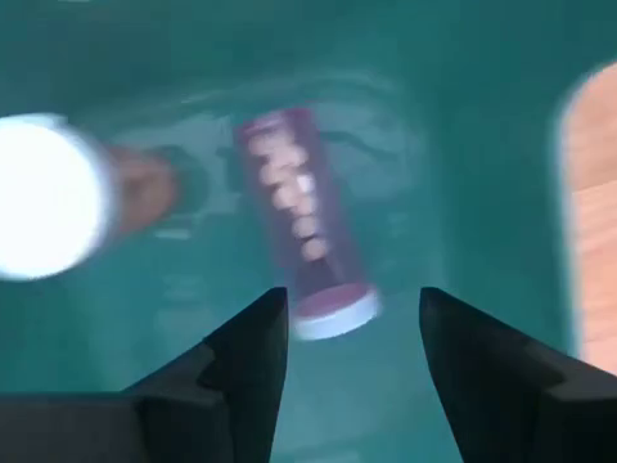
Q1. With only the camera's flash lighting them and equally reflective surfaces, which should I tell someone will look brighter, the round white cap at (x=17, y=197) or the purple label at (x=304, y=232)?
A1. the round white cap

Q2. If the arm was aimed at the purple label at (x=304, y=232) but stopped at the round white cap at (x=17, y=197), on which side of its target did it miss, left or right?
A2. left

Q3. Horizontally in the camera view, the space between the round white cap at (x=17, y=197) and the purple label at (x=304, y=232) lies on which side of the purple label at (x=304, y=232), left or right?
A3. left

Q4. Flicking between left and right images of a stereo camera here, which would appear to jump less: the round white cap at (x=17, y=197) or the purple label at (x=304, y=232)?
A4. the purple label

